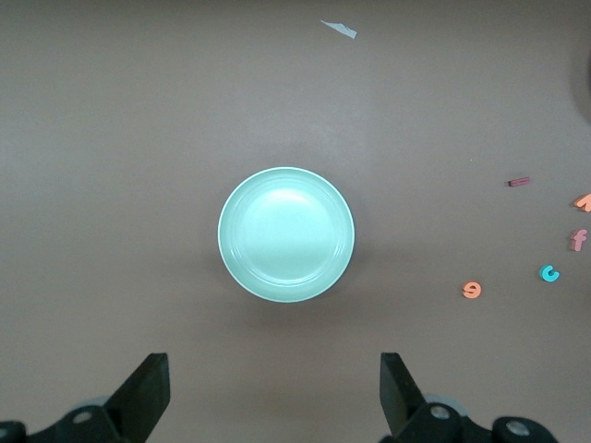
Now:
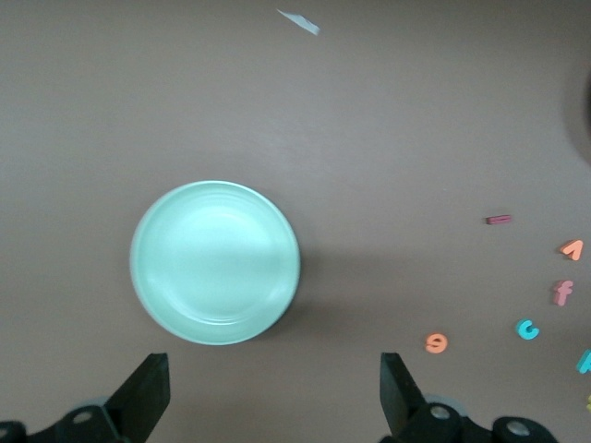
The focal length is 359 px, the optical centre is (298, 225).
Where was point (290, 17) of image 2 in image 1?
[331, 25]
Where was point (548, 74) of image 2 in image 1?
[555, 53]
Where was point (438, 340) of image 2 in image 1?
[473, 287]
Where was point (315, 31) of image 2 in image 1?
[353, 36]
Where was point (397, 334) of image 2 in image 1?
[438, 285]
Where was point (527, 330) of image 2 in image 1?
[549, 274]
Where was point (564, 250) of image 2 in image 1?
[578, 204]
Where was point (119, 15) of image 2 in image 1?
[191, 37]
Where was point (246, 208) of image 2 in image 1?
[306, 188]
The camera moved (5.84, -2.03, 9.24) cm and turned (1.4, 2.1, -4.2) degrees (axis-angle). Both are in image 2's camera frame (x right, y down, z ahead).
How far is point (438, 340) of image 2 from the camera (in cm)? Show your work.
Same point in image 1: (473, 287)
Lens distortion: small
Without the rotation = (473, 287) rotated by (-1.4, -2.1, 4.2) degrees = (453, 307)
Disparity in y = 307 - 340 = -33 px
Pixels from centre = 307 - 225 = 82 px
Depth = (focal length * move down - pixels from centre * move ahead) / disparity = (359 * (-2.03) - 82 * 9.24) / (-33) = (-728.77 - 757.68) / (-33) = -1486.45 / (-33) = 45.0 cm
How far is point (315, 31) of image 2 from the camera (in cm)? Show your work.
Same point in image 1: (353, 36)
Lens distortion: small
Without the rotation = (353, 36) rotated by (-1.4, -2.1, 4.2) degrees = (352, 52)
Disparity in x = 352 - 315 = 37 px
Pixels from centre = 352 - 298 = 54 px
Depth = (focal length * move right - pixels from centre * move ahead) / disparity = (359 * 5.84 - 54 * 9.24) / 37 = (2096.56 - 498.96) / 37 = 1597.6 / 37 = 43.2 cm
